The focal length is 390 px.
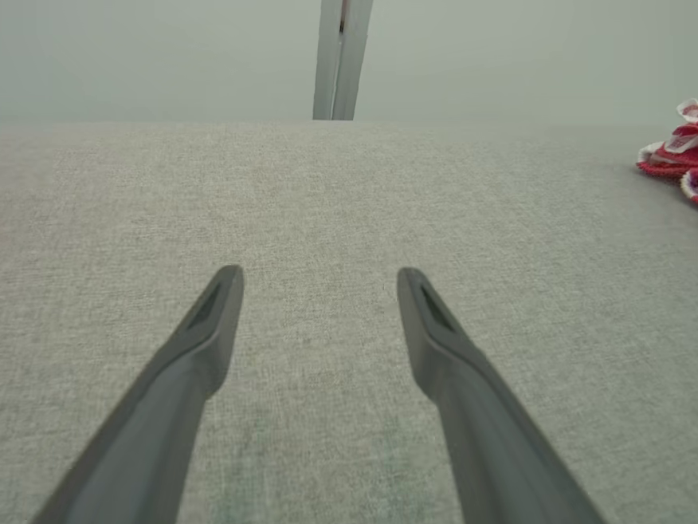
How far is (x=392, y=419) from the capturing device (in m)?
0.15

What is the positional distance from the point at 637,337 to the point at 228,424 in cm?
19.1

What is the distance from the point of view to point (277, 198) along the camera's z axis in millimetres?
239

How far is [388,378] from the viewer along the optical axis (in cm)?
15.9

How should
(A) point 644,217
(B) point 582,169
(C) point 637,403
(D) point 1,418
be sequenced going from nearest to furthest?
(D) point 1,418, (C) point 637,403, (A) point 644,217, (B) point 582,169

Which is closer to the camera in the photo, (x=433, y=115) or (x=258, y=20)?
(x=258, y=20)

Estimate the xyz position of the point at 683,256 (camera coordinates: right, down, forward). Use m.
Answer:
(0.206, -0.003, 0.255)

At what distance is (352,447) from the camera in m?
0.14

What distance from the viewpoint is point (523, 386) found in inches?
6.57

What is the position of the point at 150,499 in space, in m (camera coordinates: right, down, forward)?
(-0.031, 0.037, 0.057)

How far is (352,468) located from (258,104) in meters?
0.61

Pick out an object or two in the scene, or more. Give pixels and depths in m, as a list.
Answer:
- metal post [341,52]: 0.615 m

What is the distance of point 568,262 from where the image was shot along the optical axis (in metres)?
0.23

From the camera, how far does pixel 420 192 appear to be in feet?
0.88

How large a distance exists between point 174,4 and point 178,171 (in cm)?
41.1

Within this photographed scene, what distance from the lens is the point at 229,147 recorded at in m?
0.29

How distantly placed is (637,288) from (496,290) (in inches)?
3.34
